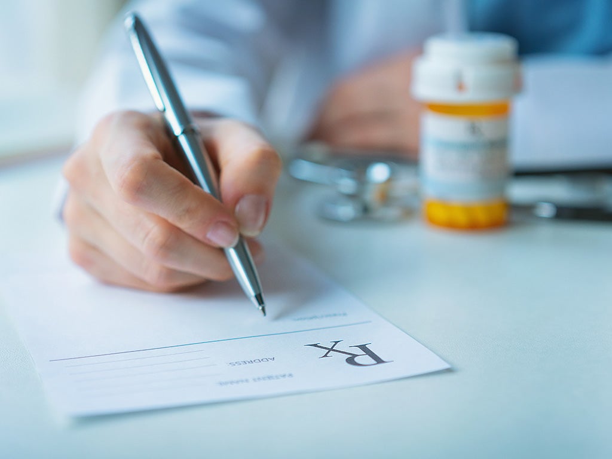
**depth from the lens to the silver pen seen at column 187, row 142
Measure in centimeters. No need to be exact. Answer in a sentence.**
The distance from the camera to the silver pen seen at column 187, row 142 is 41cm.

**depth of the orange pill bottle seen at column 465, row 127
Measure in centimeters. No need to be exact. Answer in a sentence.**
The distance from the camera to the orange pill bottle seen at column 465, row 127 is 46cm.

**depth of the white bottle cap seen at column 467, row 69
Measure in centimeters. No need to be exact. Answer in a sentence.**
The distance from the camera to the white bottle cap seen at column 467, row 69 is 46cm.

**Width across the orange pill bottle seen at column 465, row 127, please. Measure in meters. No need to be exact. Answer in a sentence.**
A gripper closing on the orange pill bottle seen at column 465, row 127 needs an opening of about 0.04m.

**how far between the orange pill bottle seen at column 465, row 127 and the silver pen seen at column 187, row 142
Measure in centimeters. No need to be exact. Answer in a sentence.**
The segment joining the orange pill bottle seen at column 465, row 127 and the silver pen seen at column 187, row 142 has a length of 13cm.

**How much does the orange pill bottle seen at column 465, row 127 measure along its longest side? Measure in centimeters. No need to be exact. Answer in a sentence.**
Tip to tip, the orange pill bottle seen at column 465, row 127 measures about 8cm.

